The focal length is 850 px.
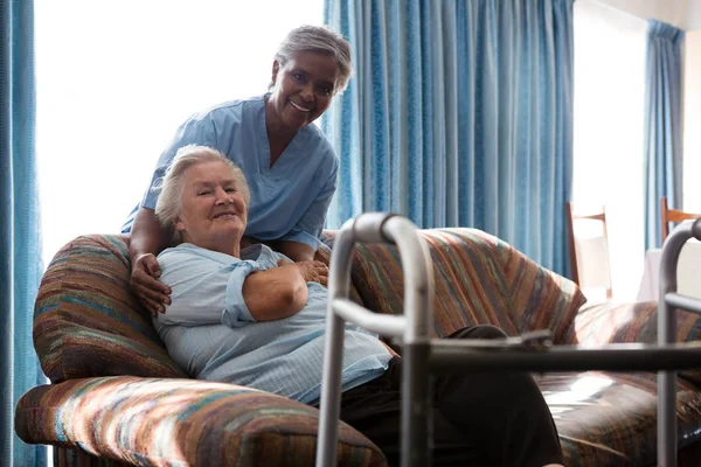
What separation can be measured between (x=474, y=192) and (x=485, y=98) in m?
0.44

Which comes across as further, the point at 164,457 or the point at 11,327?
the point at 11,327

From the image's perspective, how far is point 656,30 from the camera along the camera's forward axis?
18.8ft

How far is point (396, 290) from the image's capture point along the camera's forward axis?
2326 millimetres

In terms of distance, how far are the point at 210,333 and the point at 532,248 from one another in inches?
123

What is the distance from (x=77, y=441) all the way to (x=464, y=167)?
2753 millimetres

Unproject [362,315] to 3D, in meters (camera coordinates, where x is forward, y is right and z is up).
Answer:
(0.91, 0.01, -0.09)

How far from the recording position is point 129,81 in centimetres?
279

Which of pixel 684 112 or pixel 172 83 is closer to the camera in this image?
pixel 172 83

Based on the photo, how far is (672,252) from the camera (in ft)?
4.77

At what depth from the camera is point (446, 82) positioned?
3820 millimetres

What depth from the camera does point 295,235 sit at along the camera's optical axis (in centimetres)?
220

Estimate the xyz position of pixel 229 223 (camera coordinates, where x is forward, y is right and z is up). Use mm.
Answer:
(1772, -251, 21)

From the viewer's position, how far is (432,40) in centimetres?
371

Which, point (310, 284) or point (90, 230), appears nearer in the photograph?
point (310, 284)

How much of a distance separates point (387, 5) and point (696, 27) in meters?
3.45

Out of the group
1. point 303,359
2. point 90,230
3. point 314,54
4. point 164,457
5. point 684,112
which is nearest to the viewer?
point 164,457

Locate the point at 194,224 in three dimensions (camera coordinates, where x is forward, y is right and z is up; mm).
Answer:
(1785, -326, 18)

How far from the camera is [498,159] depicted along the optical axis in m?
4.16

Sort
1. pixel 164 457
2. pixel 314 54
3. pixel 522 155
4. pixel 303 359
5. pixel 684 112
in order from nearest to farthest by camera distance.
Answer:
1. pixel 164 457
2. pixel 303 359
3. pixel 314 54
4. pixel 522 155
5. pixel 684 112

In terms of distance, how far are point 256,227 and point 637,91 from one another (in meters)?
4.28

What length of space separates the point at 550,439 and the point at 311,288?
0.62 m

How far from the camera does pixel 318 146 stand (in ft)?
7.44
